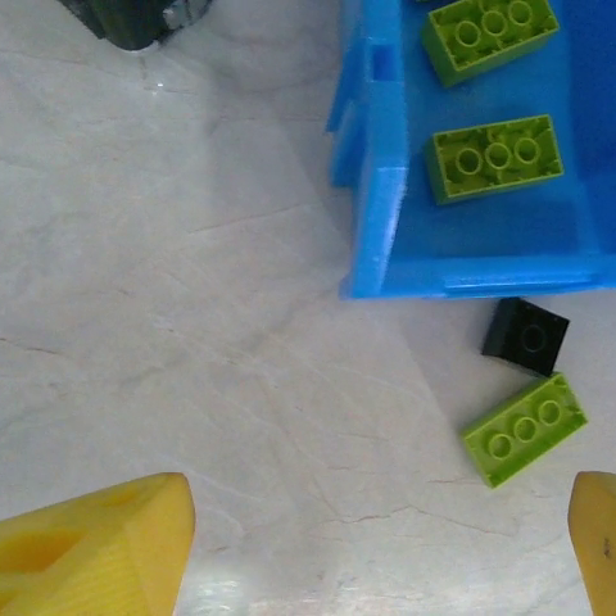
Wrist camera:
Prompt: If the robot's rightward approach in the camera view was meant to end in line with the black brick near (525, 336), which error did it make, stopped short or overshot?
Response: Stopped short.

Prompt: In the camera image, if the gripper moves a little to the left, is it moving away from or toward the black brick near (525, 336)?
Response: Away from.

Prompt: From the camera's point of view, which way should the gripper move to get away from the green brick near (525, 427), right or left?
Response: Left.

